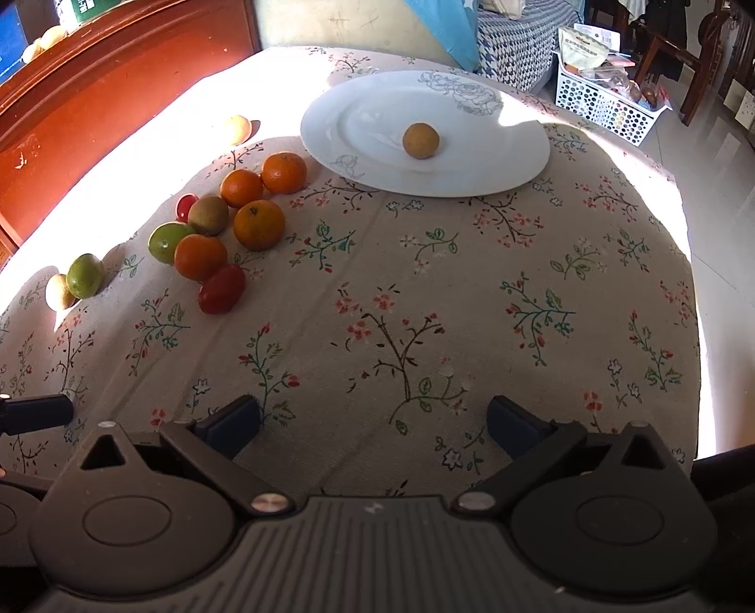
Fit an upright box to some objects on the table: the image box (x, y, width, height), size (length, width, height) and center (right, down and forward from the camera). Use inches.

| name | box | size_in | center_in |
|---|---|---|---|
| red cherry tomato | [198, 265, 48, 50] | [1.2, 0.6, 0.6] | [-3.2, -0.3, 7.0] |

